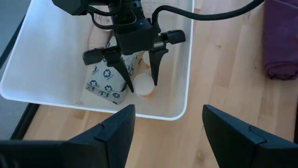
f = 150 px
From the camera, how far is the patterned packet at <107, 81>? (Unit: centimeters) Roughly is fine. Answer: 41 cm.
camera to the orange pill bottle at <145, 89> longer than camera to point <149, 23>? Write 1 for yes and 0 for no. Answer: 1
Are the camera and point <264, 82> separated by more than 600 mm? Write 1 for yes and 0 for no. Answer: 0
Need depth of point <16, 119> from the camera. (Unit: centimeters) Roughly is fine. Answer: 44 cm.
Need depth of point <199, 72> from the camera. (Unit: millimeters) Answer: 463 mm.
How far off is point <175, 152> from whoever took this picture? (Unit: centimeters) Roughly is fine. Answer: 41 cm.
